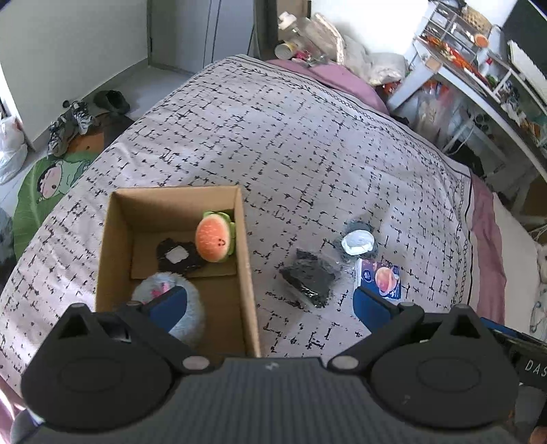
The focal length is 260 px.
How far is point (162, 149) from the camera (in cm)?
40.1
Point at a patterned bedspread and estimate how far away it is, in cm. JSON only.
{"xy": [316, 161], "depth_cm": 46.2}
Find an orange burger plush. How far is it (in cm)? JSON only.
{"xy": [215, 232], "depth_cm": 30.3}
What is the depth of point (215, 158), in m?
0.42
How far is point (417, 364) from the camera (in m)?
0.05
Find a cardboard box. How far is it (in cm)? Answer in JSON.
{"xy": [141, 216], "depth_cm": 29.6}
